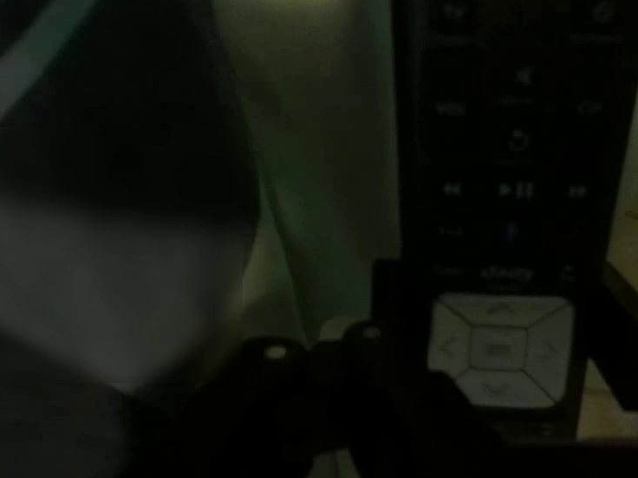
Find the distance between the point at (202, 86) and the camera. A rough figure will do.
Roughly 14 centimeters.

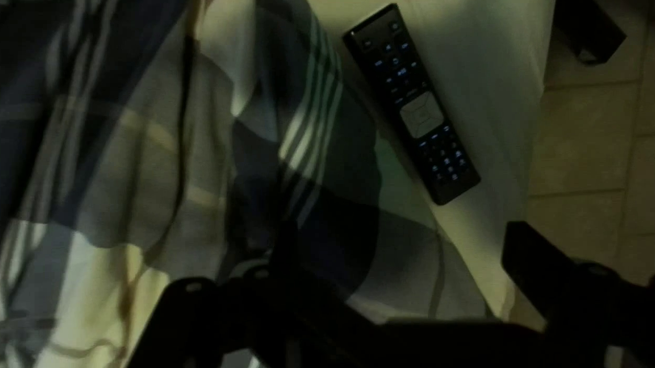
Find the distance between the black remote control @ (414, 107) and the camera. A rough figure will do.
Roughly 34 centimeters.

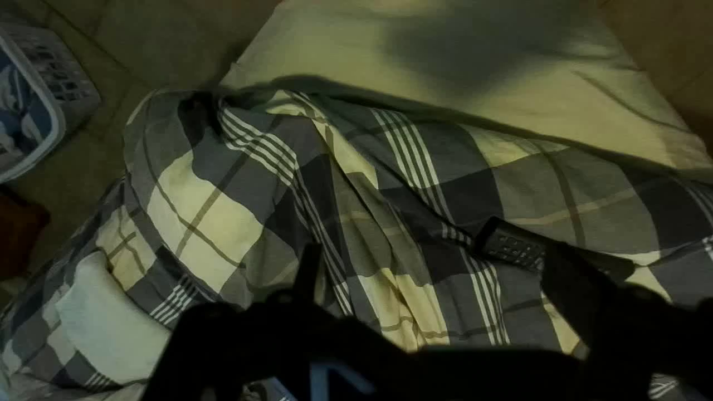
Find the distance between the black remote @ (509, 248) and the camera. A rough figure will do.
Roughly 49 centimeters.

